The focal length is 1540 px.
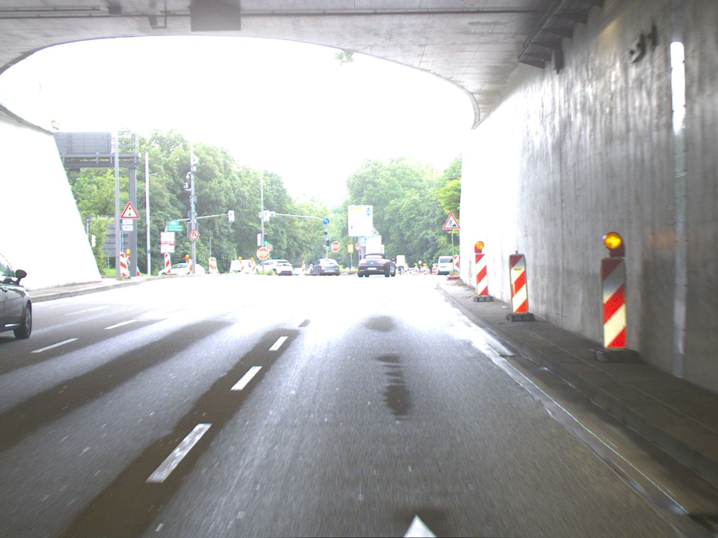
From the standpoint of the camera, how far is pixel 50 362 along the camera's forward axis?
1911 cm

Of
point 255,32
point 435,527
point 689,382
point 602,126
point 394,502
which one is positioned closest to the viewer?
point 435,527

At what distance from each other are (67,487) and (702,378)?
7.05 m

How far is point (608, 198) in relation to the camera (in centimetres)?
2074

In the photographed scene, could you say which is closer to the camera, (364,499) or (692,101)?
(364,499)

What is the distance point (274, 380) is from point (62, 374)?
2.51m

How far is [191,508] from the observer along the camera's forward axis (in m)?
8.75

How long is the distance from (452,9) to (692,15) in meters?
9.59

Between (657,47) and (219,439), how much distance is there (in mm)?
7631

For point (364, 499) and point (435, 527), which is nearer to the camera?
point (435, 527)

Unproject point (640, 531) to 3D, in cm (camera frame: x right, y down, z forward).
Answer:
(149, 138, 811)

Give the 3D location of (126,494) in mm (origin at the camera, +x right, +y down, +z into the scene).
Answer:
(-1397, 1346, 9272)

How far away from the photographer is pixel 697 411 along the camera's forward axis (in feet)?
39.8

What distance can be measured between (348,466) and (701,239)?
5.65m

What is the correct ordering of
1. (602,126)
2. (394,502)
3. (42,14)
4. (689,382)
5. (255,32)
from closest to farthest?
(394,502), (689,382), (602,126), (42,14), (255,32)

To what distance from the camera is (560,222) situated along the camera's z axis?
26827mm

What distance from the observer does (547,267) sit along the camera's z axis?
29212 mm

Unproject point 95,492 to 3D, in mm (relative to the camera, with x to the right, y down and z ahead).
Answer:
(-1604, 1352, 9409)

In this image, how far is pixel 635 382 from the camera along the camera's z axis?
14545mm

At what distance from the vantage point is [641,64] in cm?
1777

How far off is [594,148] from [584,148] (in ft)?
3.42

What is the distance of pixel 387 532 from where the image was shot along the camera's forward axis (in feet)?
26.5

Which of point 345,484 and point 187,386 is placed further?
point 187,386
